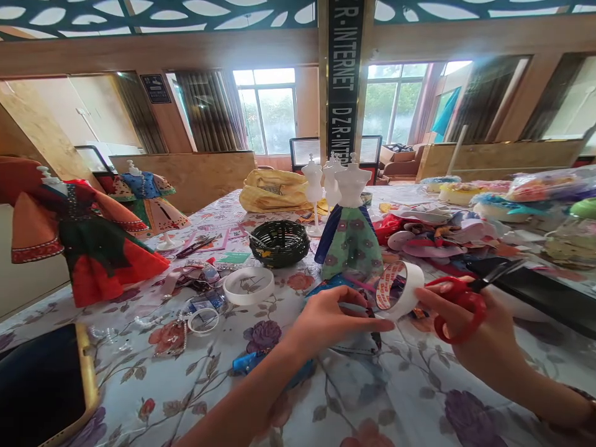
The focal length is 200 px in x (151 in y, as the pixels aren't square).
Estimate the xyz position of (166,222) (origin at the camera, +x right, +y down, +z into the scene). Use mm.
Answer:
(-316, -3, 499)

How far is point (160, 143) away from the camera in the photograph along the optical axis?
8.296 feet

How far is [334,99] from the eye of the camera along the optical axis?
6913mm

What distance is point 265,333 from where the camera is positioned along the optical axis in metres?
0.258

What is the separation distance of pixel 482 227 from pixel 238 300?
537 mm

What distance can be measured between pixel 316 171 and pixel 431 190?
2.702 ft

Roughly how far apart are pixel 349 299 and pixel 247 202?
612 mm

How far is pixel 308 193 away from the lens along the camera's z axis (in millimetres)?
477

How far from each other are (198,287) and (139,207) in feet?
0.895

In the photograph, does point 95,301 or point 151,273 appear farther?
point 151,273

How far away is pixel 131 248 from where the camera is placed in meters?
0.360

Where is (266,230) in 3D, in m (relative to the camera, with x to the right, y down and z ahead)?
(-0.070, 0.022, 0.445)

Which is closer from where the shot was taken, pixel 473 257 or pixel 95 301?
pixel 95 301

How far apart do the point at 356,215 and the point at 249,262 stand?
0.828 feet

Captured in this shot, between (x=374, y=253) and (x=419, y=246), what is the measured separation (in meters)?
0.135

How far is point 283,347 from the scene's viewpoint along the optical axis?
0.175 metres

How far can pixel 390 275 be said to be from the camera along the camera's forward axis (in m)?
0.271

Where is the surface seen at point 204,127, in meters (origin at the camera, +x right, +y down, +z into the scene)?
(-1.109, -1.527, 2.479)

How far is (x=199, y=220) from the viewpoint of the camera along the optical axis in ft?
2.384

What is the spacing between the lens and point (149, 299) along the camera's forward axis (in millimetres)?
341
